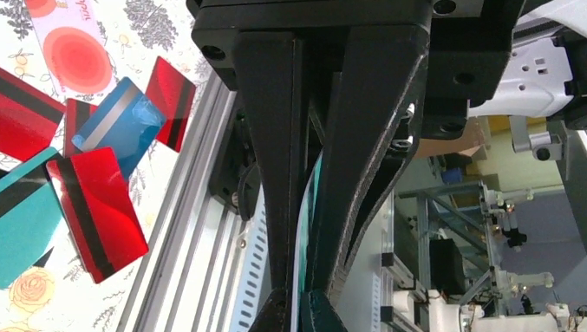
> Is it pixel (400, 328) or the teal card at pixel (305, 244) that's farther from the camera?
Looks like pixel (400, 328).
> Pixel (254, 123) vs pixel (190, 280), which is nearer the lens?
Closer: pixel (254, 123)
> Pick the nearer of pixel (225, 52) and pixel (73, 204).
Pixel (225, 52), by the look of it.
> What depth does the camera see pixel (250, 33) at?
0.108 m, roughly.
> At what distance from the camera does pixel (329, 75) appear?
That's 0.122 m.
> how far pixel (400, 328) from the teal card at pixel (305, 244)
0.777 m or so.
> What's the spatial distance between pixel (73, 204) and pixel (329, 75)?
Straight line: 0.235 m.
